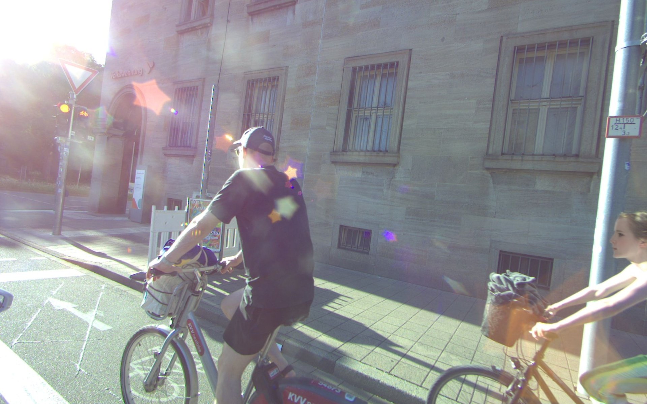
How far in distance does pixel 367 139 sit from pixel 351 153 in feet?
1.94

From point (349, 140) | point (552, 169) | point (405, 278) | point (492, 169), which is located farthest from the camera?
point (349, 140)

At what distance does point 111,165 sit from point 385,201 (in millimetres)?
12253

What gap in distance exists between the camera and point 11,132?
3318cm

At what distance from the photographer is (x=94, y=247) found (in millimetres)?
7442

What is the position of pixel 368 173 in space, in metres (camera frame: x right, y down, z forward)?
(0.97, -0.80, 7.46)

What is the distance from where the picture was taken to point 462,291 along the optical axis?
20.6 ft

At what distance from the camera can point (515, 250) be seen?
232 inches

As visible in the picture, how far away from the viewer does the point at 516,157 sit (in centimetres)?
589

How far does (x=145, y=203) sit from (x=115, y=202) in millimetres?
3938

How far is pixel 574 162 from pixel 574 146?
21.1 inches

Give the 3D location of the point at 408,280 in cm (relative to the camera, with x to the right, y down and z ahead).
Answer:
(171, 138, 685)

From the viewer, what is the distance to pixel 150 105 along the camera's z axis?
12.1m

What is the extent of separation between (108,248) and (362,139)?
624 cm

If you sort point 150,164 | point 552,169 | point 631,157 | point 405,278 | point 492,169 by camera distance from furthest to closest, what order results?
point 150,164
point 405,278
point 492,169
point 552,169
point 631,157

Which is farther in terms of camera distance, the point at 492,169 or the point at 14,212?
the point at 14,212

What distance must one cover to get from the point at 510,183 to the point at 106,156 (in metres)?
14.6

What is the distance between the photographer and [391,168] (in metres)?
7.19

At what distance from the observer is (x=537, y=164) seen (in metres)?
5.75

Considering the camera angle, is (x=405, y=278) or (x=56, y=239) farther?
(x=56, y=239)

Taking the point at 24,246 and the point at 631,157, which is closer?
the point at 631,157

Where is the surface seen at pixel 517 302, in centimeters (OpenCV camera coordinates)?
(338, 154, 584)

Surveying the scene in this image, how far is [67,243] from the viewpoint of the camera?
7.60 m
